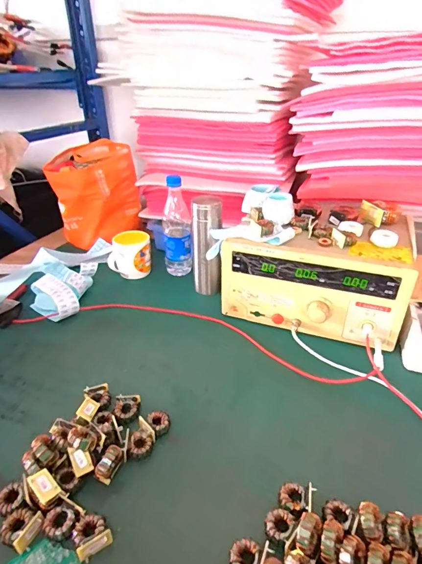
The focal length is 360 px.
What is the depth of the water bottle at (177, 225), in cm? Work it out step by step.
Opposite edges: (174, 175), (179, 276)
Real size: about 23.5 cm
Size in pixels = sqrt((179 - 174)^2 + (276 - 175)^2) = 101 px
Distance = focal length * real size / size in pixels = 360 * 23.5 / 101 = 83.8 cm
